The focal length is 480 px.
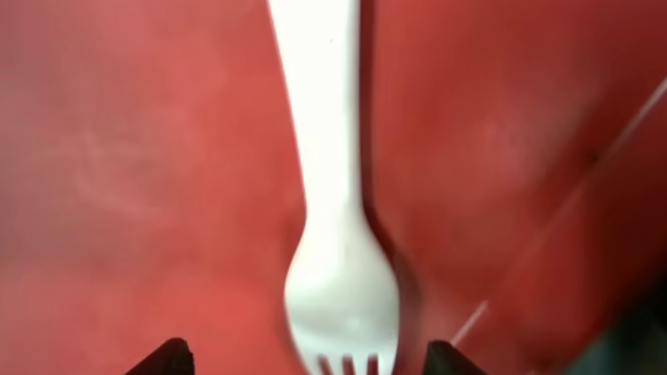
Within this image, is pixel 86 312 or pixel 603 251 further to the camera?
pixel 86 312

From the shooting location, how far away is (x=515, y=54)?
0.299 feet

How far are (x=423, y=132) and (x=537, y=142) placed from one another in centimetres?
2.3

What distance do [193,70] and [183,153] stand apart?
19mm

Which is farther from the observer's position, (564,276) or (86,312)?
(86,312)

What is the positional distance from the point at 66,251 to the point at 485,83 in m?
0.110

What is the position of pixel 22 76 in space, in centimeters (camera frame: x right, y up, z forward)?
(-7.0, 2.5, 10.2)

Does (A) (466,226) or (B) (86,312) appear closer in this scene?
(A) (466,226)

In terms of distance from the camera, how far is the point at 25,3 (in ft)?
0.315

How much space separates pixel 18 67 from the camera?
0.333ft

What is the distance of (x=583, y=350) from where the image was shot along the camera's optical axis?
4.48 inches

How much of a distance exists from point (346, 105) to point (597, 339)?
0.080m

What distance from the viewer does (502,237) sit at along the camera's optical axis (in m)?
0.107

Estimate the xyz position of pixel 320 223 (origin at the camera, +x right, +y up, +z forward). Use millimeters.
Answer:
(-3, -8, 104)

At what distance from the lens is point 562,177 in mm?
100

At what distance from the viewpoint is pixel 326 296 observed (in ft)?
0.359

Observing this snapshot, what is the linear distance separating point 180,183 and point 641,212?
0.326 feet

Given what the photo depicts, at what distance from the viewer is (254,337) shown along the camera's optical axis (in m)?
0.126

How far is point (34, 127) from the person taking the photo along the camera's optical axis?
10.7 centimetres

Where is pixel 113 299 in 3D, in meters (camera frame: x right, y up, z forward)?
(-0.060, -0.031, 0.126)
